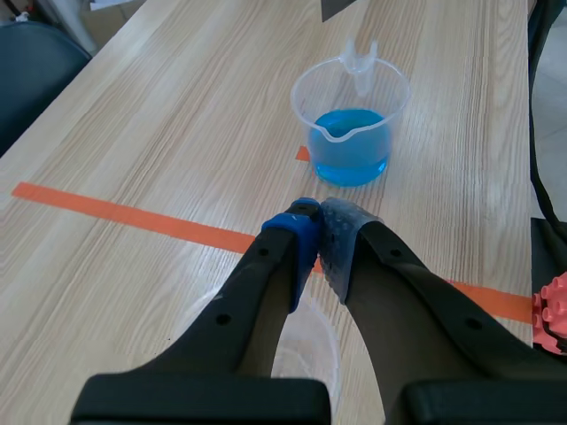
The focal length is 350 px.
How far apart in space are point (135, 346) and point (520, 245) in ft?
1.06

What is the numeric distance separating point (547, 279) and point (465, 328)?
0.916 ft

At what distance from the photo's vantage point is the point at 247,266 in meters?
0.08

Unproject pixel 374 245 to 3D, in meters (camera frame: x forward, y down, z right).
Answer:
(0.083, 0.006, 0.021)

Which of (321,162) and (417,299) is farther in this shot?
(321,162)

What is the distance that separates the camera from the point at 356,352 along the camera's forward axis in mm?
254

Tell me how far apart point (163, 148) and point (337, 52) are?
0.842ft

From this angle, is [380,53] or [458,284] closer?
[458,284]

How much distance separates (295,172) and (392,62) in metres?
0.20

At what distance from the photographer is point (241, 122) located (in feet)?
1.35

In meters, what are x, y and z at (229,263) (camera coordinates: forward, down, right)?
(0.311, 0.040, -0.051)

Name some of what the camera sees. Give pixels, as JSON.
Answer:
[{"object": "blue beaker", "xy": [350, 133]}, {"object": "empty beaker", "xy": [306, 355]}]

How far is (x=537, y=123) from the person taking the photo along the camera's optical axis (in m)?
1.22

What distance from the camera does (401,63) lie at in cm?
42.5

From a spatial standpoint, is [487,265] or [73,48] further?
[73,48]

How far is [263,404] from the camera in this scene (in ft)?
0.13

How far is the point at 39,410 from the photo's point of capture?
268mm

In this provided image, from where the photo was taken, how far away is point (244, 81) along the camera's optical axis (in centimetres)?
45.5
